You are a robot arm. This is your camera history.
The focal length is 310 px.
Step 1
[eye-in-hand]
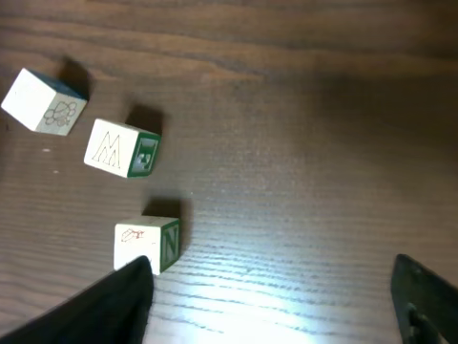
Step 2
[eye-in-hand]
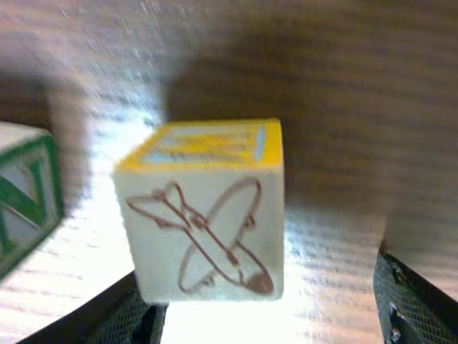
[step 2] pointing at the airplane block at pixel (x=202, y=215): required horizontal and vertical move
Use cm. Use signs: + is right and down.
[-1.1, -4.1]
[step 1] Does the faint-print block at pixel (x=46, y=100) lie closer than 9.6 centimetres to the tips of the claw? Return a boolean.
False
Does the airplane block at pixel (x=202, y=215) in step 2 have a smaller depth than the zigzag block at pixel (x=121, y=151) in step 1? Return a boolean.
True
